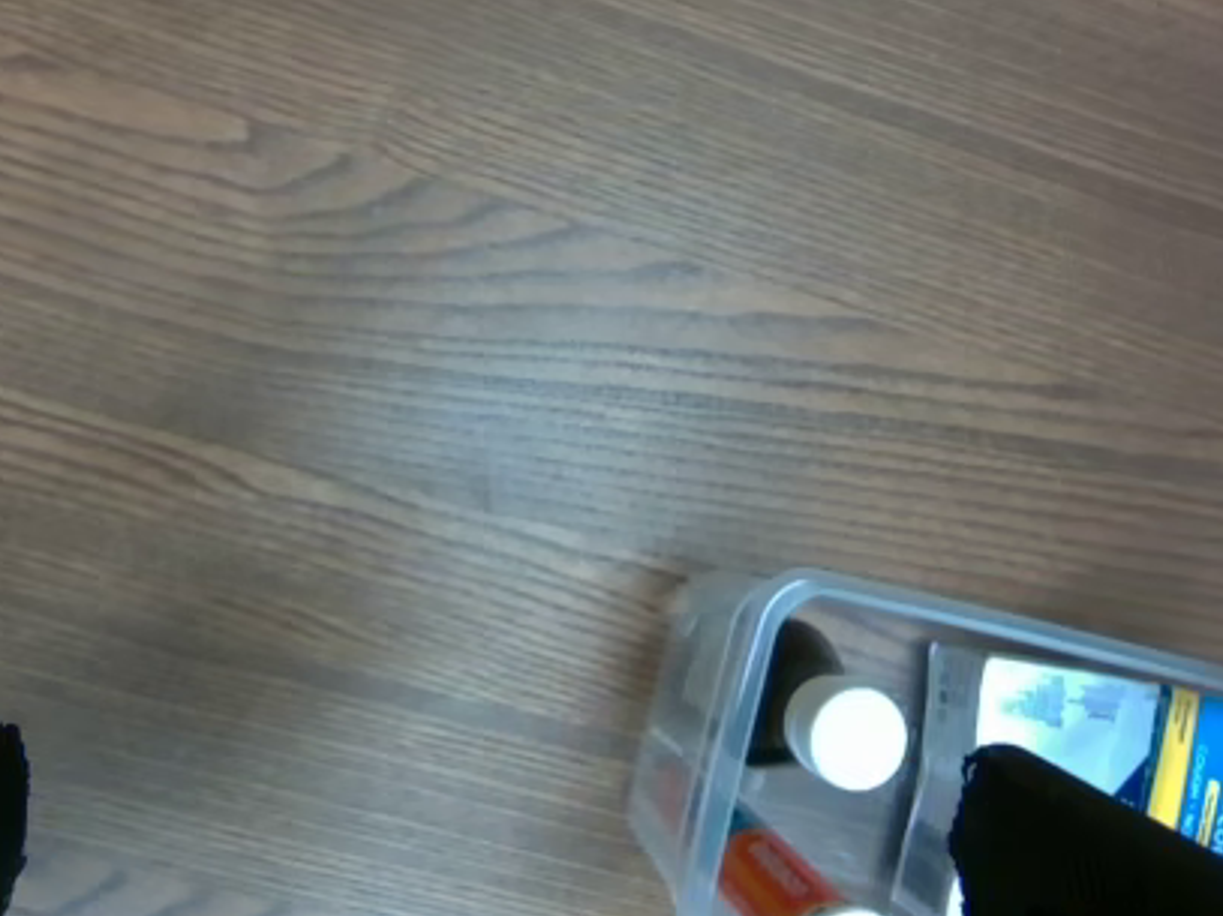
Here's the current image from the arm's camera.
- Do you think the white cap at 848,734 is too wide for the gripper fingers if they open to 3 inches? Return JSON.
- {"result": false}
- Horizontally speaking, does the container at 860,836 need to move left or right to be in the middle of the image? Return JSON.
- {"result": "left"}
